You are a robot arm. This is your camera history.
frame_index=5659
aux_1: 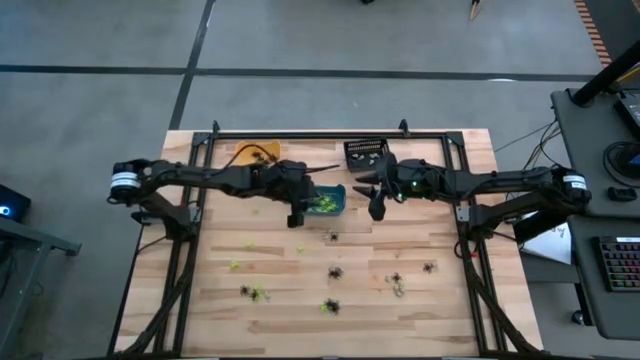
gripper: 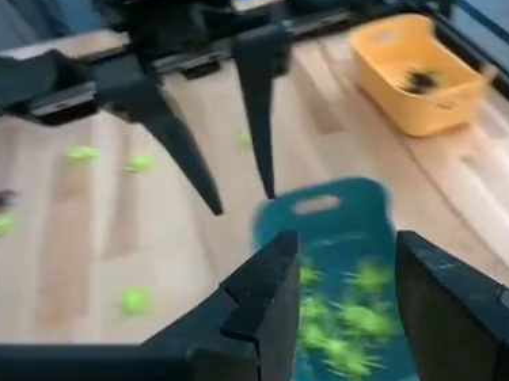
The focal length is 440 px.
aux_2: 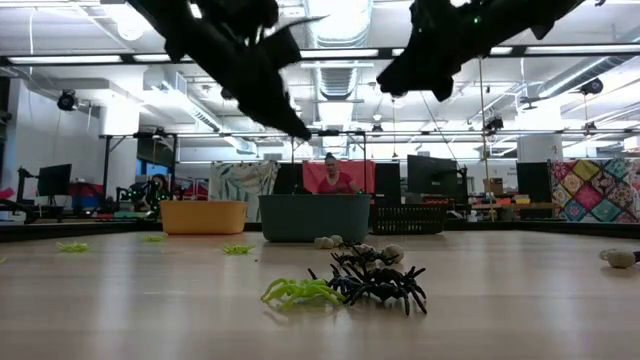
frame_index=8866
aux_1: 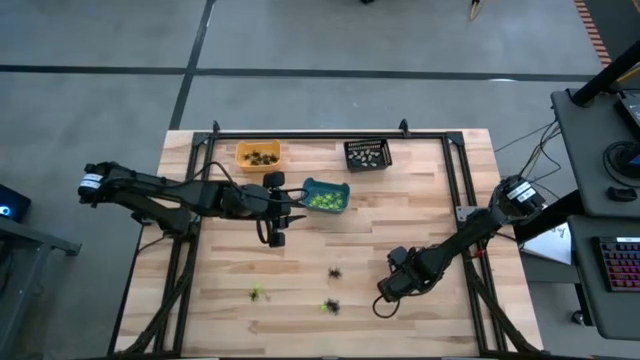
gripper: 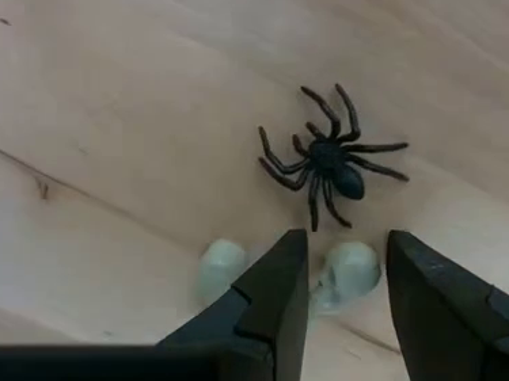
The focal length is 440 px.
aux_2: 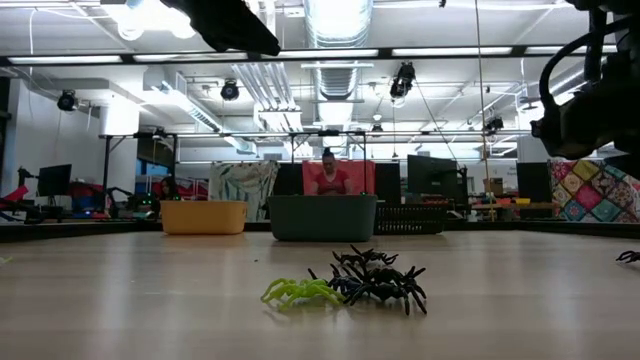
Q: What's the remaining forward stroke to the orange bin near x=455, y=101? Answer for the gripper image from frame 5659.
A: The orange bin near x=455, y=101 lies ahead of the gripper tips, along the gripper axis, by 32.9 cm.
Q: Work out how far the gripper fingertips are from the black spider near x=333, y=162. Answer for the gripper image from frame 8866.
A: Distance from the fingertips to the black spider near x=333, y=162: 2.7 cm.
